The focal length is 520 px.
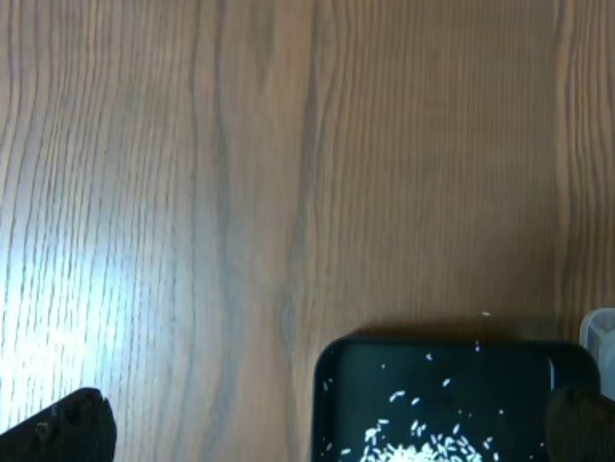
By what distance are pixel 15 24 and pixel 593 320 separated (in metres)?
0.468

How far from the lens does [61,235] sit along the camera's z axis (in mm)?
357

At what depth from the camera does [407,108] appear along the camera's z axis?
386 millimetres

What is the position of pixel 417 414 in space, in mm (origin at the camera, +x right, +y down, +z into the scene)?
(76, 127, 357)

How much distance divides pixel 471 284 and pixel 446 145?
0.105 meters

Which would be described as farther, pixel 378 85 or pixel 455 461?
pixel 378 85

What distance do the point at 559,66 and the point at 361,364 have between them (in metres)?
0.277

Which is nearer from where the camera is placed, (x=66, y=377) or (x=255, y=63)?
(x=66, y=377)

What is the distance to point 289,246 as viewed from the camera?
1.205ft

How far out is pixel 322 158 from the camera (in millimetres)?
376

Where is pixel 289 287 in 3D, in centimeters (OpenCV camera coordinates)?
(-1.3, 4.0, 36.4)

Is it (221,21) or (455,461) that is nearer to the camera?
(455,461)

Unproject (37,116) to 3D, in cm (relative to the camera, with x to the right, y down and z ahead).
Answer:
(-18.7, -7.9, 36.5)

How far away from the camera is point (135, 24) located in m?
0.378

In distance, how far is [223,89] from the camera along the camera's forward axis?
1.237ft

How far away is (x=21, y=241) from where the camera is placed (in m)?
0.354

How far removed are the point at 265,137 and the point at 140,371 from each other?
0.182 meters

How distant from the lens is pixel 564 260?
0.381 meters

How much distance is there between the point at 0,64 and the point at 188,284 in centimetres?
20.2

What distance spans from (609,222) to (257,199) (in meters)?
0.267

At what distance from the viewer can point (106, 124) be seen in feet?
1.207
